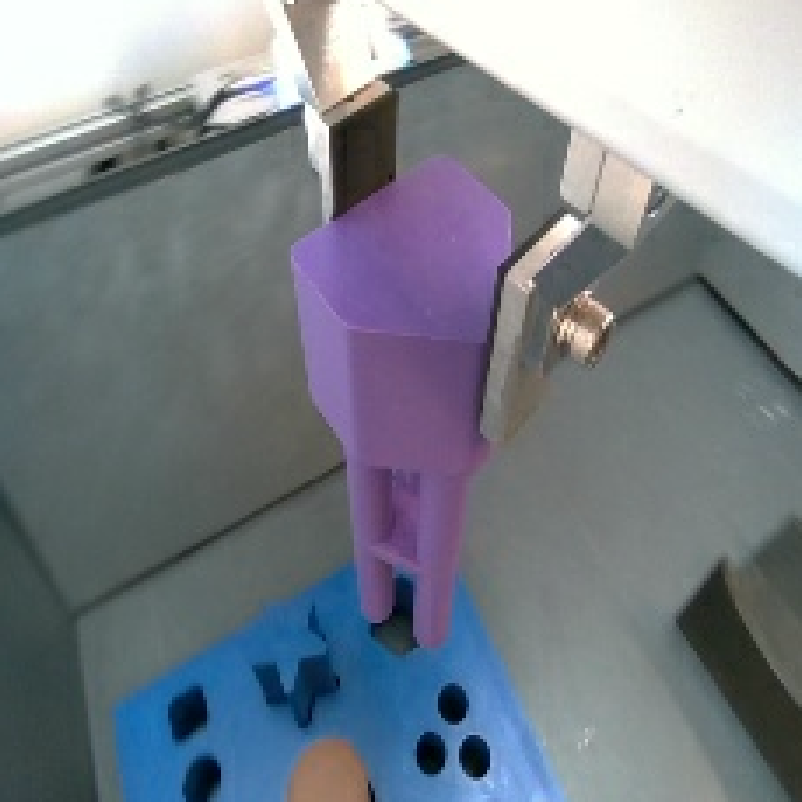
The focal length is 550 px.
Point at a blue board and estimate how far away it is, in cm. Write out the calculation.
Position in the image: (204, 761)
Opposite edges: (117, 726), (530, 726)
Span in the image = 530 − 117 = 413 px
Physical span ≈ 25.4 cm
Depth = focal length × physical span / span in the image = 550 × 25.4 / 413 = 33.8 cm
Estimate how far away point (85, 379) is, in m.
0.403
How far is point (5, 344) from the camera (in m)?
0.384
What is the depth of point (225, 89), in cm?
67.1
